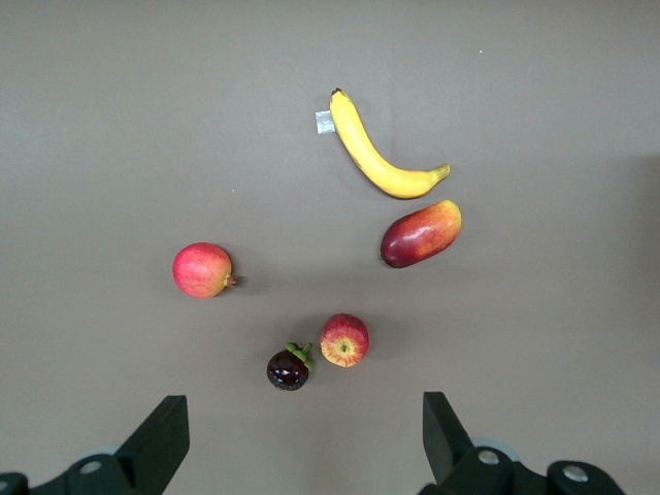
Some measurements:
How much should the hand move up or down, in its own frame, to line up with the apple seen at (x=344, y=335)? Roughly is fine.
Down: 8 cm.

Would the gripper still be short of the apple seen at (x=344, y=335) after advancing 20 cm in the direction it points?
Yep.

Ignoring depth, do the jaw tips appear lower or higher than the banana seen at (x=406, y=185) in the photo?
Lower.

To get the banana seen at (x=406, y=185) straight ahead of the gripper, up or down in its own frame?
Up.

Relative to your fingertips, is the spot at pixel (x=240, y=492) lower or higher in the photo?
Lower.

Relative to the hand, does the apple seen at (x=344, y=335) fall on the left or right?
Right.

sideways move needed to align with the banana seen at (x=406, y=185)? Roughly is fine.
Right: 11 cm.

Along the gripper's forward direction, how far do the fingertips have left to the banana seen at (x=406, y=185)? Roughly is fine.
Approximately 37 cm.

